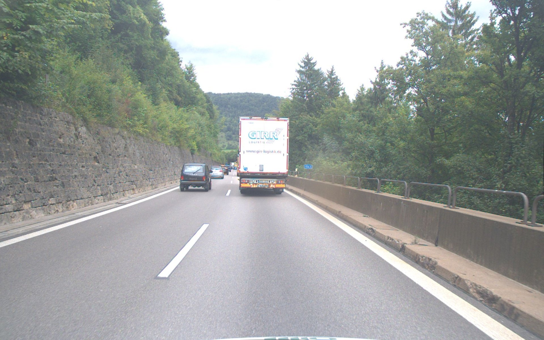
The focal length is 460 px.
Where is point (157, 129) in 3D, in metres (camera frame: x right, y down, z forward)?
(-9.34, -2.83, 35.84)

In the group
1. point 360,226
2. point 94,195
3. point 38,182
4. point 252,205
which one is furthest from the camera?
point 252,205

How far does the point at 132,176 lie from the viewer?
75.9 ft

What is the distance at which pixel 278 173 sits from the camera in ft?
75.0

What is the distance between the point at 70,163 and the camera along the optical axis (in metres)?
15.5

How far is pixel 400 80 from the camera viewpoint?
2492cm

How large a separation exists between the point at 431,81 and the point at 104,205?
16.3 m

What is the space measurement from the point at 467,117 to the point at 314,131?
52.7 meters

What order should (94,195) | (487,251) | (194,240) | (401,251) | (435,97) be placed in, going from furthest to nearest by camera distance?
(435,97), (94,195), (194,240), (401,251), (487,251)

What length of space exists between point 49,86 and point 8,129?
345 centimetres

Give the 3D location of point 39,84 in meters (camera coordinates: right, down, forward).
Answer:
(-7.20, -2.38, 13.89)

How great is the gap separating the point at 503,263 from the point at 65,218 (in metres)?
11.4

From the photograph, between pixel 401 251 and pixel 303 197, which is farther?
pixel 303 197

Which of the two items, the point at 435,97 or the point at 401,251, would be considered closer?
the point at 401,251

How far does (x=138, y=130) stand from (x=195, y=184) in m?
4.44

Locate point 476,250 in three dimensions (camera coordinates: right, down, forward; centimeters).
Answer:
(314, 125, 718)

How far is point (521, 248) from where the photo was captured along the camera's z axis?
6001mm

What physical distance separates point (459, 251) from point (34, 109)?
12309 mm

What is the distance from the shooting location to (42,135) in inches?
539

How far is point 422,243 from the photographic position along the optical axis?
28.3 ft

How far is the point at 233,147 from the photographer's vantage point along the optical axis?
22.8 m

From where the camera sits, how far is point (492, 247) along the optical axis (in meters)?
6.71

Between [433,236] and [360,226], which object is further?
[360,226]
